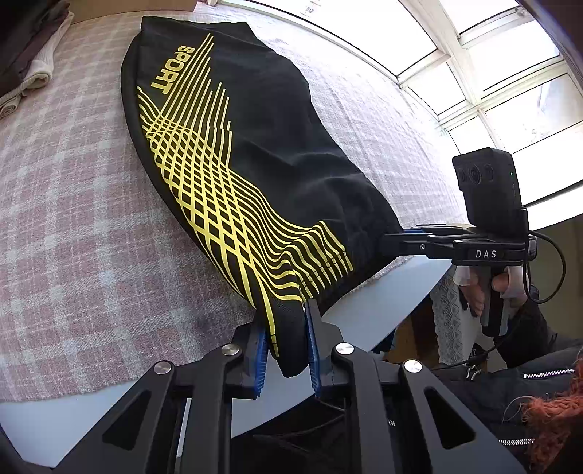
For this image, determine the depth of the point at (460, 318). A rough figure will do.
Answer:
The depth is 85 cm.
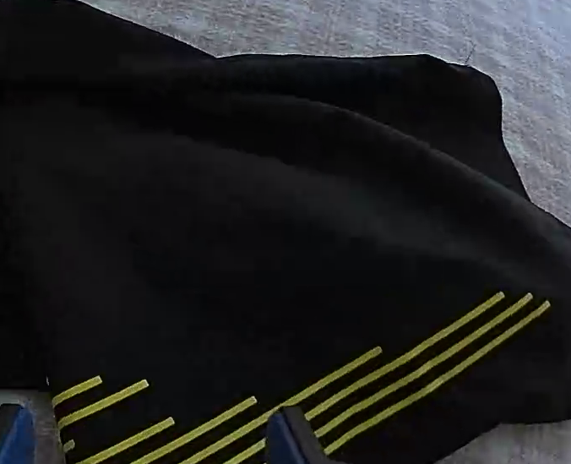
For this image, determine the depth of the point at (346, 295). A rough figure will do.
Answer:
The depth is 17 cm.
